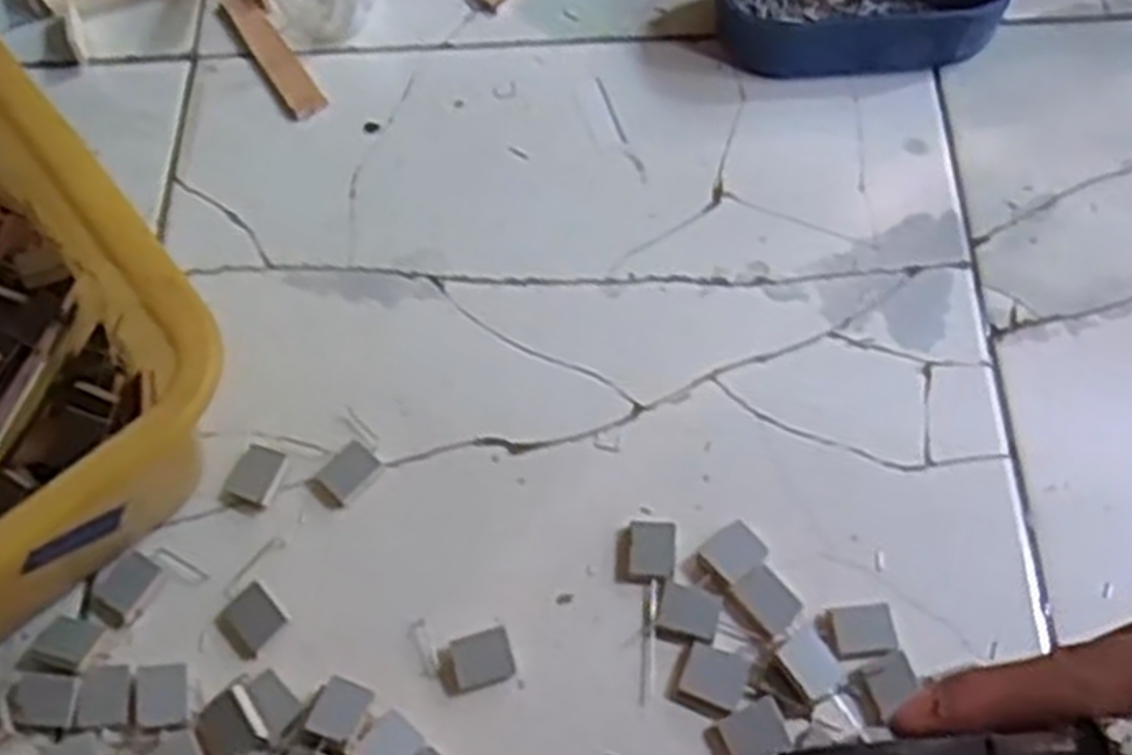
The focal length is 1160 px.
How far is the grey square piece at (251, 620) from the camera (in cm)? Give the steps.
Edges: (274, 597), (227, 644)
Physical span ≈ 2.7 cm
Span in the image = √((274 - 227)² + (644 - 597)²) = 66 px
Distance = focal length × physical span / span in the image = 1160 × 2.7 / 66 = 47.5 cm
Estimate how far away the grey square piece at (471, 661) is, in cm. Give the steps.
Edges: (437, 674), (513, 651)
Physical span ≈ 3.2 cm
Span in the image = √((513 - 437)² + (674 - 651)²) = 79 px
Distance = focal length × physical span / span in the image = 1160 × 3.2 / 79 = 47.0 cm
